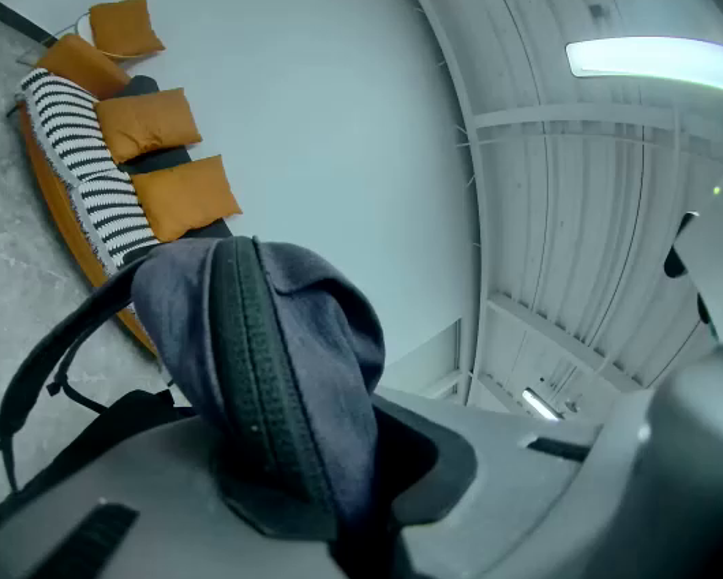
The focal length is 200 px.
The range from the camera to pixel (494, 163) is 1.57 metres.
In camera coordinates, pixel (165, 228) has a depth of 0.71 metres.
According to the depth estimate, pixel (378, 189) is 1.48 metres from the camera.
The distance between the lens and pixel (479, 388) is 3.62 metres.
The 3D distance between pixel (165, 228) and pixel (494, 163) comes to 2.50 metres.
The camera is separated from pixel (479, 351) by 3.08 metres.
